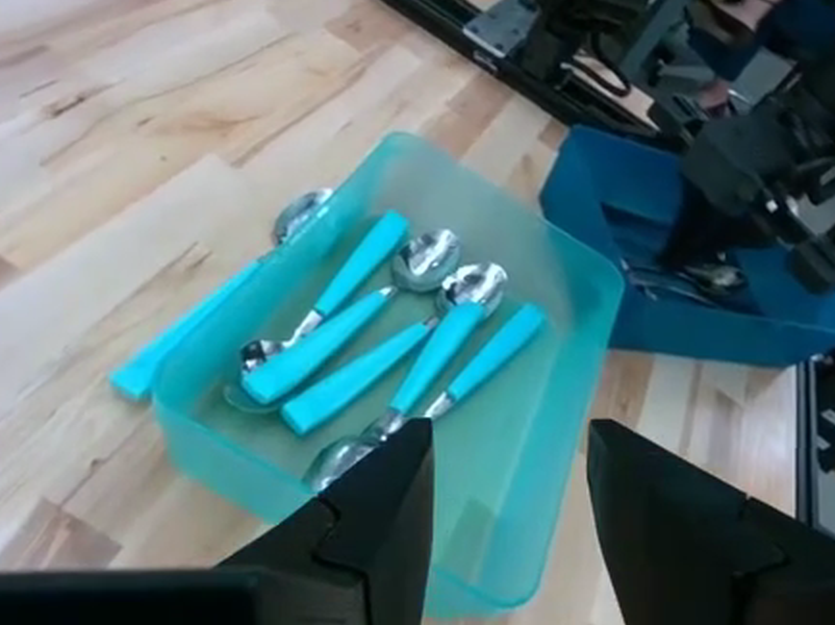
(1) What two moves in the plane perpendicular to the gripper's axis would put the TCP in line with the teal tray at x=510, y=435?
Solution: right 24 millimeters, then down 134 millimeters
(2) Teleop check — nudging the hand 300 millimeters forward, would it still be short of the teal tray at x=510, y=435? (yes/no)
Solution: no
